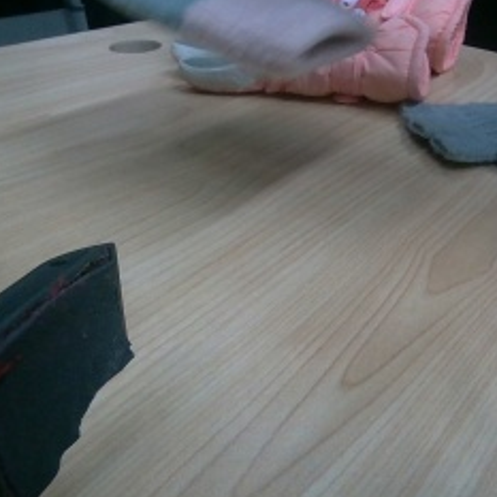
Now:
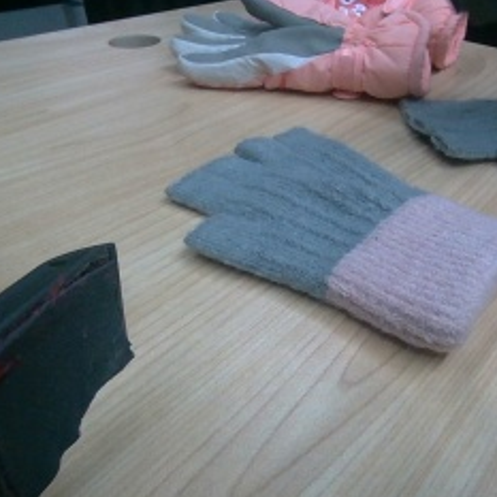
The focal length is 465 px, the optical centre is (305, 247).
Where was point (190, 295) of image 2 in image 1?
[192, 297]
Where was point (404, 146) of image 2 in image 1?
[403, 149]
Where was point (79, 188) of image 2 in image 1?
[81, 192]
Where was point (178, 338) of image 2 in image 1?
[179, 340]
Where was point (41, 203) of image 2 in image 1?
[43, 207]
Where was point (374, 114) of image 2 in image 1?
[373, 118]
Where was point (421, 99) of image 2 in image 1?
[420, 103]
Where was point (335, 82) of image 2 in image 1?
[335, 86]
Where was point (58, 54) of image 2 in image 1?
[59, 59]
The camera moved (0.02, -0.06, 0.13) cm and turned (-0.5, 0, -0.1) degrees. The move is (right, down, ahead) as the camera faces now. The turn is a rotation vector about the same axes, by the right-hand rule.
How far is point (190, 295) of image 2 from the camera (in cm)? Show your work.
Match in image 1: (192, 297)
Lens distortion: small
Corrected for the turn = (192, 297) rotated by (0.5, 0, 0.1) degrees = (192, 293)
Shift in x = 192 − 190 = 2 px, too small to triangulate
Depth by eye ≈ 17.9 cm
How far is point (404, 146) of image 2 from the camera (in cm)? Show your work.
Match in image 1: (403, 149)
Lens distortion: small
Corrected for the turn = (403, 149) rotated by (0.5, 0, 0.1) degrees = (403, 145)
Shift in x = 403 − 404 = -1 px, too small to triangulate
Depth by eye ≈ 28.8 cm
